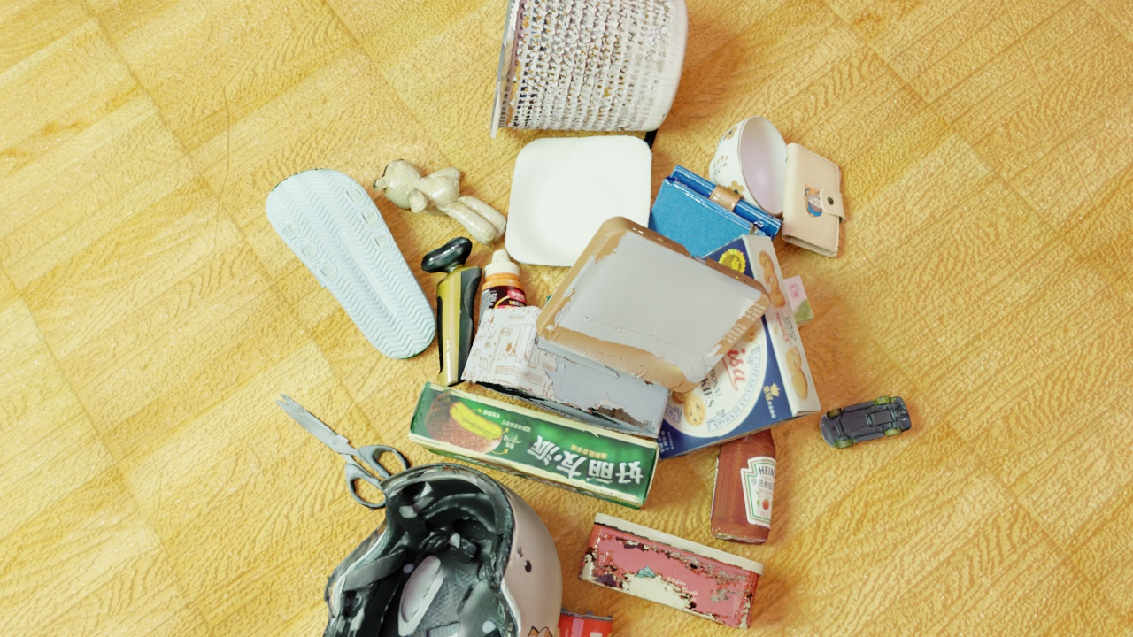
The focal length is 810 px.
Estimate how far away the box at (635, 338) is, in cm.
75.6
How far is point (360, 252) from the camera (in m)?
0.874
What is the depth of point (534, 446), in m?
0.789
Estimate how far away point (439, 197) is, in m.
0.903
